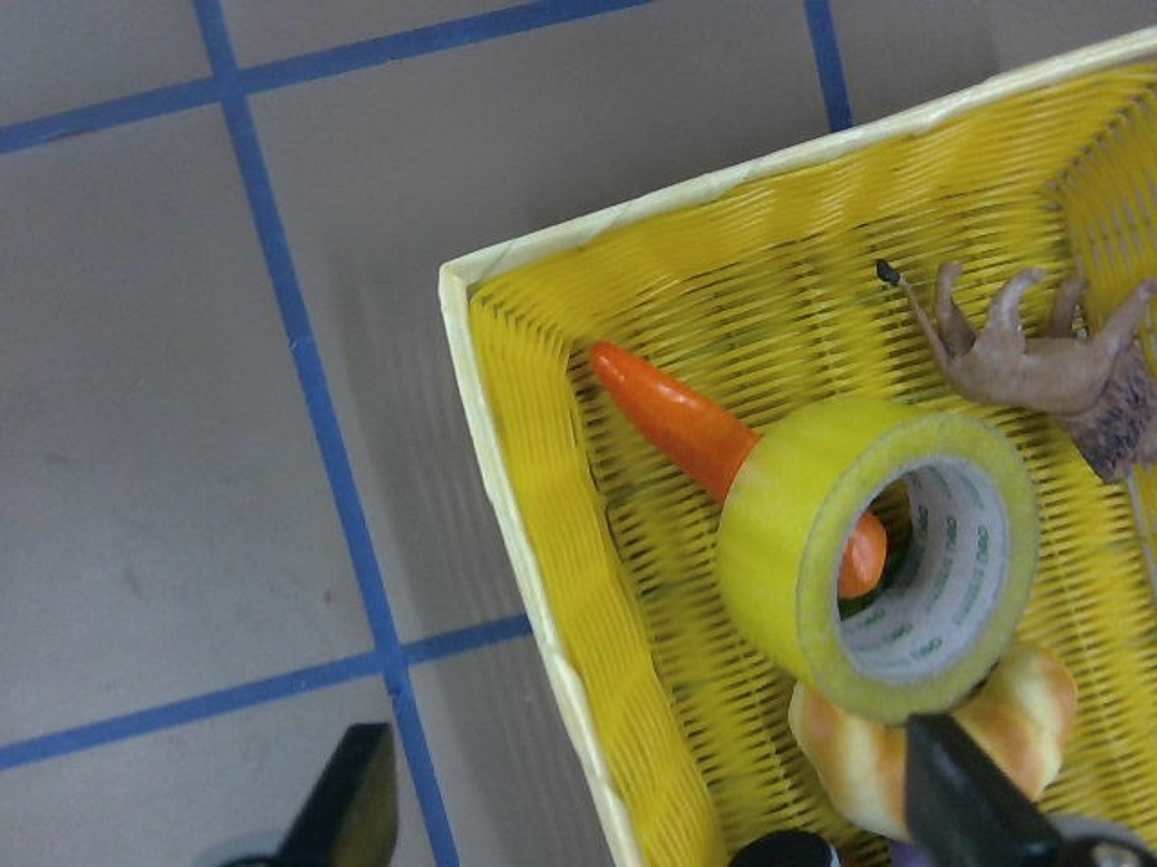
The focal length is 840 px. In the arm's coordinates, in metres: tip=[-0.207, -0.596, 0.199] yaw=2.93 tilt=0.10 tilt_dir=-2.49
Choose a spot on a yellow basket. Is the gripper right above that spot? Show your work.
Yellow basket: at (545, 598)
Spot straight below the gripper: (588, 571)
Error right in the picture ≈ -0.018 m
Error up in the picture ≈ -0.003 m
Picture right, in the arm's axes = (cos(yaw), sin(yaw)) = (cos(2.93), sin(2.93)) = (-0.978, 0.210)
Picture up, in the arm's axes = (-sin(yaw), cos(yaw)) = (-0.210, -0.978)
Move = error right × picture right + error up × picture up = -0.018 × (-0.978, 0.210) + (-0.003) × (-0.210, -0.978) = (0.018, -0.001) m
New position = tip + move = (-0.207, -0.596) + (0.018, -0.001) = (-0.189, -0.597) m
Length of the move = √(0.018² + (-0.001)²) = 0.018 m
Lined up (within 0.02 m)? 0.018 < 0.02, so yes
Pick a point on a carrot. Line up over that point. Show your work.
Carrot: at (678, 416)
Spot straight below the gripper: (588, 571)
Error right in the picture ≈ 0.036 m
Error up in the picture ≈ 0.058 m
Picture right, in the arm's axes = (cos(yaw), sin(yaw)) = (cos(2.93), sin(2.93)) = (-0.978, 0.210)
Picture up, in the arm's axes = (-sin(yaw), cos(yaw)) = (-0.210, -0.978)
Move = error right × picture right + error up × picture up = 0.036 × (-0.978, 0.210) + 0.058 × (-0.210, -0.978) = (-0.047, -0.049) m
New position = tip + move = (-0.207, -0.596) + (-0.047, -0.049) = (-0.254, -0.645) m
Length of the move = √((-0.047)² + (-0.049)²) = 0.068 m
Lined up to begin with (within 0.02 m)? 0.068 ≥ 0.02, so no
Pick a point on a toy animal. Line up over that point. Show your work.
Toy animal: at (1040, 353)
Spot straight below the gripper: (588, 571)
Error right in the picture ≈ 0.176 m
Error up in the picture ≈ 0.079 m
Picture right, in the arm's axes = (cos(yaw), sin(yaw)) = (cos(2.93), sin(2.93)) = (-0.978, 0.210)
Picture up, in the arm's axes = (-sin(yaw), cos(yaw)) = (-0.210, -0.978)
Move = error right × picture right + error up × picture up = 0.176 × (-0.978, 0.210) + 0.079 × (-0.210, -0.978) = (-0.189, -0.040) m
New position = tip + move = (-0.207, -0.596) + (-0.189, -0.040) = (-0.396, -0.636) m
Length of the move = √((-0.189)² + (-0.040)²) = 0.193 m
Lined up to begin with (within 0.02 m)? 0.193 ≥ 0.02, so no
